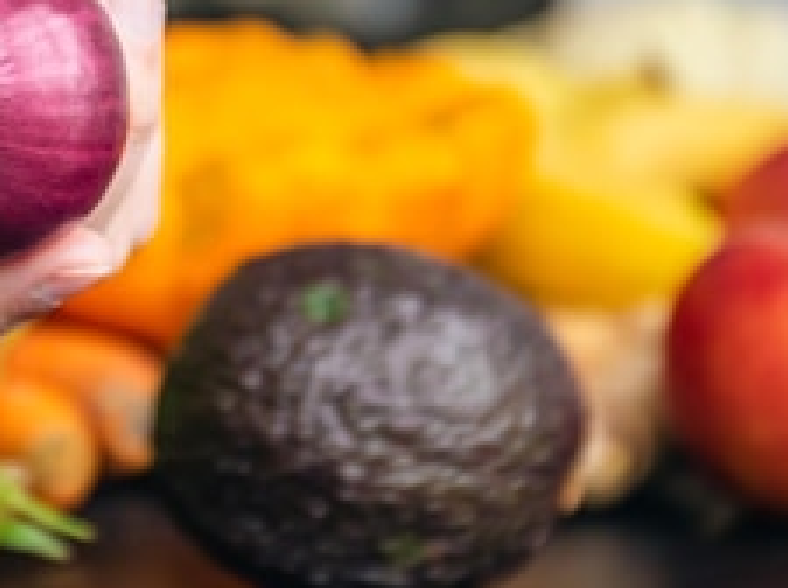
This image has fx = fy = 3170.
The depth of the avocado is 0.691 m.
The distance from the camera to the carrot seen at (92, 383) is 0.814 m.
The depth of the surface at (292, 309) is 0.703 m.
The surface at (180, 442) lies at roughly 0.710 m from the camera.
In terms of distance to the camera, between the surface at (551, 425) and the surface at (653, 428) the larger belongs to the surface at (653, 428).
